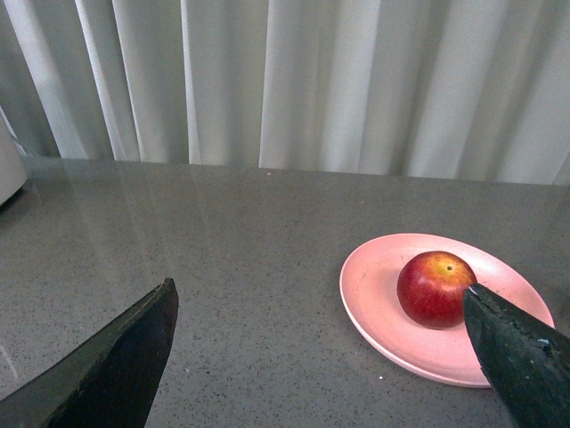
Which side of the apple do I nudge, left or right, so it ends up farther from the middle of the image? Left.
If the right side of the image is trimmed away right up to the gripper, is the apple removed? Yes.
